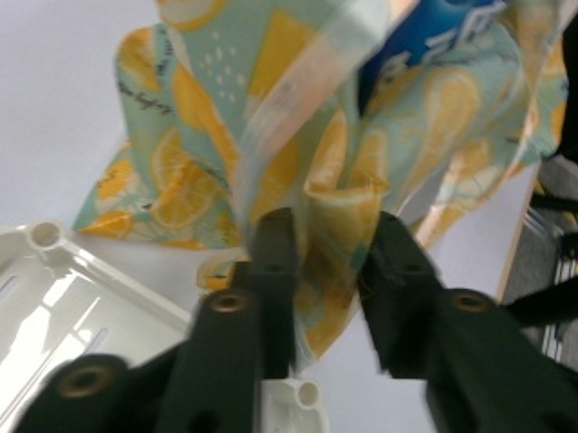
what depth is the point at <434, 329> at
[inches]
2.9 in
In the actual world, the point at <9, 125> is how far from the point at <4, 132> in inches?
0.2 in
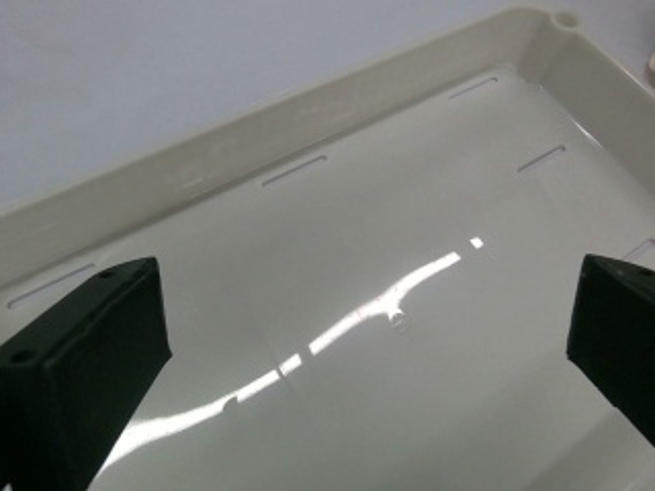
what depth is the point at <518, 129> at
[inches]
9.3 in
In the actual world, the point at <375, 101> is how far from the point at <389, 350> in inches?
4.9 in
